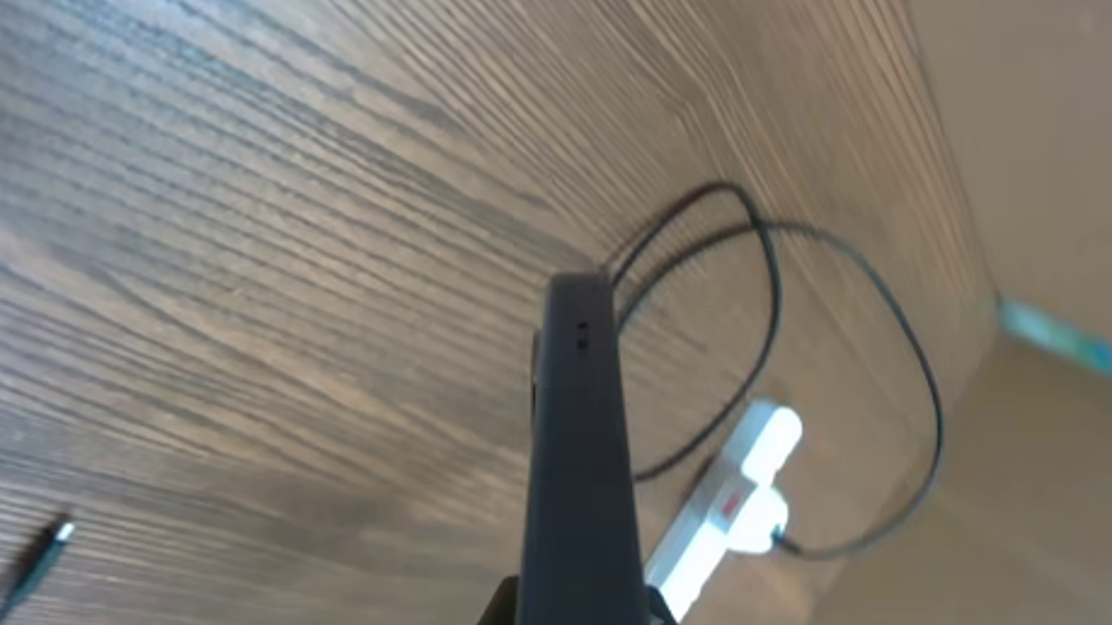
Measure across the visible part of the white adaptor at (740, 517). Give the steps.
Real size ≈ 6.7 cm
Edges: (696, 489), (773, 539)
Size in the image = sqrt((773 - 696)^2 + (539 - 489)^2) = 92 px
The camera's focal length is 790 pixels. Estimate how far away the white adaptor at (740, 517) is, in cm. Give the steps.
Distance = focal length * real size / size in the image = 790 * 6.7 / 92 = 57.5 cm
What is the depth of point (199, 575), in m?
0.349
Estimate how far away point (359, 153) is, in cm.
31.3
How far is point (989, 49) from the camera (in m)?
0.507
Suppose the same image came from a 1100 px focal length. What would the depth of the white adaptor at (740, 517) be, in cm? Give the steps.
Distance = focal length * real size / size in the image = 1100 * 6.7 / 92 = 80.1 cm
